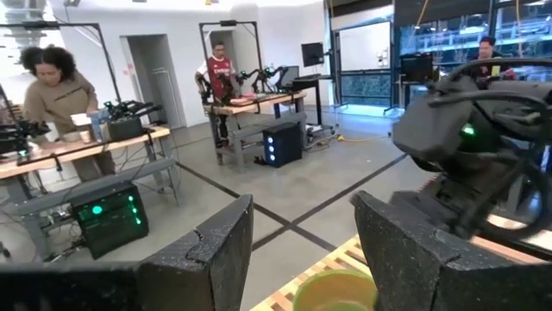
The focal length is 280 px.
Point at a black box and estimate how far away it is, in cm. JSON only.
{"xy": [282, 138], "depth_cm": 359.3}
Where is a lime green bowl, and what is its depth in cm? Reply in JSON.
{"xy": [338, 289], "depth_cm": 39.9}
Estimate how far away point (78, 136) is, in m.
2.51
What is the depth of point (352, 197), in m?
2.60
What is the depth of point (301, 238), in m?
2.23
